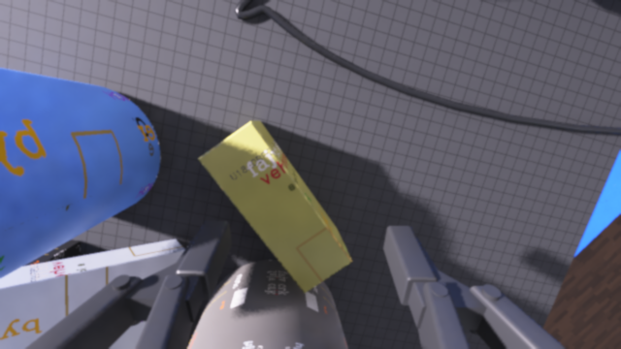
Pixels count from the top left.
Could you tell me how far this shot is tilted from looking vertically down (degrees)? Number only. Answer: 12
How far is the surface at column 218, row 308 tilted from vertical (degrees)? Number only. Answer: 1
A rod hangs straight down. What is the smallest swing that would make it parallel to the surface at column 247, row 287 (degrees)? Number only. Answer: 1
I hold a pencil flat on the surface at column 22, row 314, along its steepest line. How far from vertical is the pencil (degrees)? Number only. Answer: 51
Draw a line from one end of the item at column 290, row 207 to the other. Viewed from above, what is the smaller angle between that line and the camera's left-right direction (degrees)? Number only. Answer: 56
